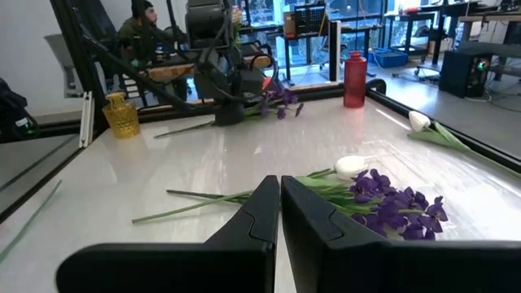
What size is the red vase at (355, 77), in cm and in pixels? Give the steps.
True size ~ 13.2 cm
Edge pixels: (354, 108), (356, 51)
Apparent size = sqrt((356 - 354)**2 + (108 - 51)**2) = 57 px
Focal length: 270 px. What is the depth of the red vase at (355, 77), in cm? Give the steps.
Distance = focal length * true size / apparent size = 270 * 13.2 / 57 = 62.5 cm
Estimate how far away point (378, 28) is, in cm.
417.4
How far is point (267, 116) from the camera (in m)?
0.675
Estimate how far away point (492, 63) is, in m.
3.011
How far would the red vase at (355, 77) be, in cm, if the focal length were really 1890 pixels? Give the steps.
Distance = focal length * true size / apparent size = 1890 * 13.2 / 57 = 437.7 cm
